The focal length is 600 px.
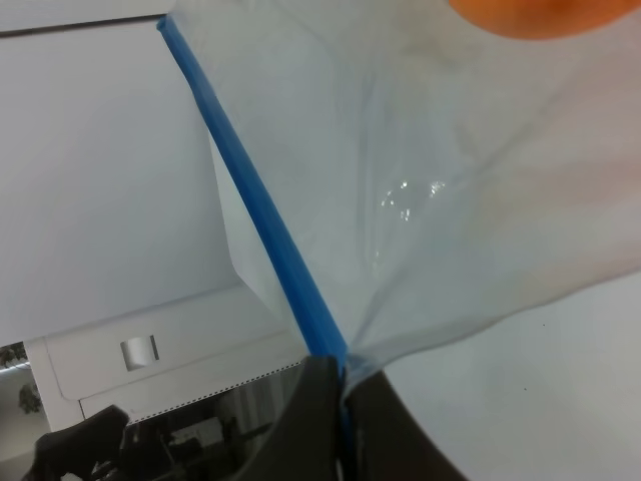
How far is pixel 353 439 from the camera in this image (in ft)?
0.315

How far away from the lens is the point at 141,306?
95.6 centimetres

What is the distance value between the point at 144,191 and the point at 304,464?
80.8 centimetres

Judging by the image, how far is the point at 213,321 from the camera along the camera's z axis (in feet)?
4.165

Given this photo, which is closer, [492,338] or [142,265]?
[492,338]

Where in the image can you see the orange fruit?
(521, 15)

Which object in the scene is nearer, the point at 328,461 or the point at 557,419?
the point at 328,461

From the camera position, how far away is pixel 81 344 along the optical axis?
3.964 ft

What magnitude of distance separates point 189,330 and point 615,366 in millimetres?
1125

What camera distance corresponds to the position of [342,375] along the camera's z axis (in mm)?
105

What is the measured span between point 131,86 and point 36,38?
11.7 centimetres

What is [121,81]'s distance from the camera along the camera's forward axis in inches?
29.93

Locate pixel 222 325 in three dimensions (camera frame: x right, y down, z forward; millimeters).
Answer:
(-203, 171, 1283)

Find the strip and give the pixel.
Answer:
(261, 225)

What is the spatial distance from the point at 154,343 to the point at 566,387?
1.117m

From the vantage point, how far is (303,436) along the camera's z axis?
8.7 cm

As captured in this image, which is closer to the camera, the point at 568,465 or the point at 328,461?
the point at 328,461

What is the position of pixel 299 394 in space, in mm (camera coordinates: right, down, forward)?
(-3, 24, 98)

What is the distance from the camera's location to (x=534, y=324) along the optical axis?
244 millimetres
